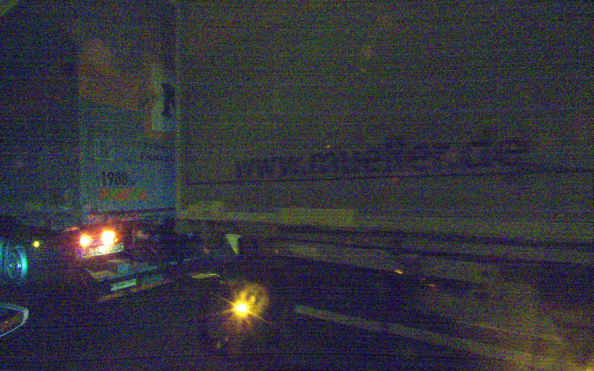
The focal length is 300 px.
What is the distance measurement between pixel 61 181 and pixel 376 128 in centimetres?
356

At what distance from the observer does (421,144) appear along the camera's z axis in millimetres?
1351

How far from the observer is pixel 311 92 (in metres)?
1.59

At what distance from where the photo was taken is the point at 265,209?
1.85 meters

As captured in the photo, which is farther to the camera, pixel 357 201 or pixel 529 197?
pixel 357 201

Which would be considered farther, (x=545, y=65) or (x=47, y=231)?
(x=47, y=231)

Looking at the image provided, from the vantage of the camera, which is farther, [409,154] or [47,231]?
[47,231]

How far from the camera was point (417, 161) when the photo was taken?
1.40m

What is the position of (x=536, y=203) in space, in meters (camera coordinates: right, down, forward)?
(0.91, 0.04, 1.16)

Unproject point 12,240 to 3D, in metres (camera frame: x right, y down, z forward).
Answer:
(-4.30, 0.71, 4.58)

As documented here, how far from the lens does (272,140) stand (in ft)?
6.34

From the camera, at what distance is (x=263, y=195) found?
74.9 inches

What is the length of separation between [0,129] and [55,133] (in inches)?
71.9

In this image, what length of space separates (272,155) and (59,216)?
10.3 ft

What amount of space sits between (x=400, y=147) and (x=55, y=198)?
377cm

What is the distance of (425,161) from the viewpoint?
1421 millimetres

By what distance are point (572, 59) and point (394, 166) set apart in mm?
717

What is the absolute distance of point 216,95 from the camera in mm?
2138

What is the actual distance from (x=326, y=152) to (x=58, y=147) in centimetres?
341

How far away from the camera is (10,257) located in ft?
15.5

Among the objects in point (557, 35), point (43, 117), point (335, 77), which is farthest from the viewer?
point (43, 117)

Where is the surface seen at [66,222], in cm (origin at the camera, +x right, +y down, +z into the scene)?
(-253, 33, 333)

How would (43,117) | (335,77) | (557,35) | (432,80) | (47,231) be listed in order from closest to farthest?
(557,35)
(432,80)
(335,77)
(43,117)
(47,231)
